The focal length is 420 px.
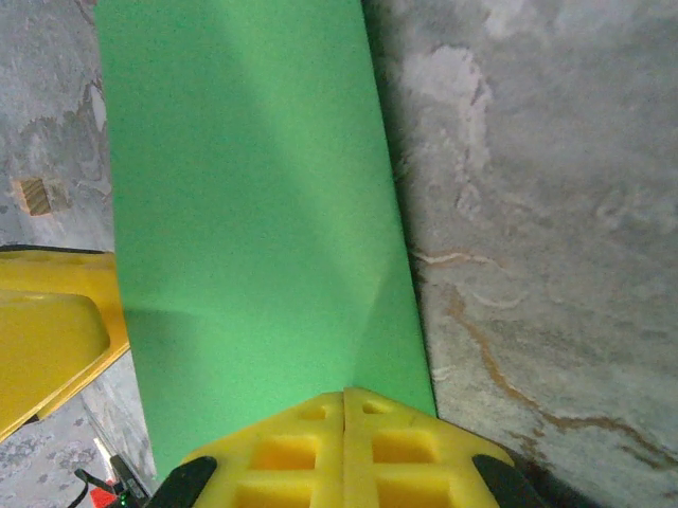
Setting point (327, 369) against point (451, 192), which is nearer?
point (451, 192)

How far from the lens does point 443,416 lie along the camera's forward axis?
0.07m

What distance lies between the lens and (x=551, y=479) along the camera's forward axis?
0.06m

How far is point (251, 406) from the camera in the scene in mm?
112

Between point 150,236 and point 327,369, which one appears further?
point 150,236

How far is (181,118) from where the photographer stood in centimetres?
9.9

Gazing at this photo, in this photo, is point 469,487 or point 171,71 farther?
point 171,71

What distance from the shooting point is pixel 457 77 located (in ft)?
0.18

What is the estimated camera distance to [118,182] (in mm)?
122

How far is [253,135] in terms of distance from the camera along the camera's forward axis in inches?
3.26

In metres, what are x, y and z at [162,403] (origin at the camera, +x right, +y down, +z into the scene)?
(-0.059, 0.050, 0.137)

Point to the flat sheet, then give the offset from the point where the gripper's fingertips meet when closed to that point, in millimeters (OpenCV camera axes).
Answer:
(249, 201), offset (-21, -47, -4)

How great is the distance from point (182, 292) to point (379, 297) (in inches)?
2.65

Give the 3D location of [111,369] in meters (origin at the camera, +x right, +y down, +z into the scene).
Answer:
(-0.189, 0.096, 0.339)

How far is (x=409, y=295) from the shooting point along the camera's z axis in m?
0.07

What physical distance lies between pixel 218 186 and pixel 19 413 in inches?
2.60

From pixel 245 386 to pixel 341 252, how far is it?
57mm

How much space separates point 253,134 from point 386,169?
0.03 m
